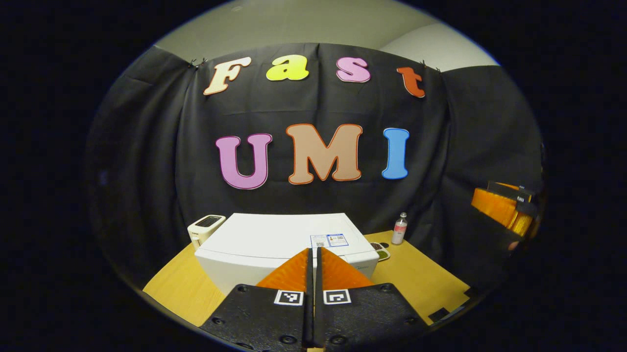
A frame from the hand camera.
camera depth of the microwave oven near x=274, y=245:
0.30 metres
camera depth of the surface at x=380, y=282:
0.37 metres
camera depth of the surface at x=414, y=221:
0.72 metres
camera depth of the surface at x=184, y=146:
0.61 metres
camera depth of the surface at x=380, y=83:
0.63 metres
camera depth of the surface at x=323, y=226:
0.41 metres
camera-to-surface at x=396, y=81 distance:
0.62 metres
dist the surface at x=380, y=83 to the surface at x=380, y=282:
1.01 metres
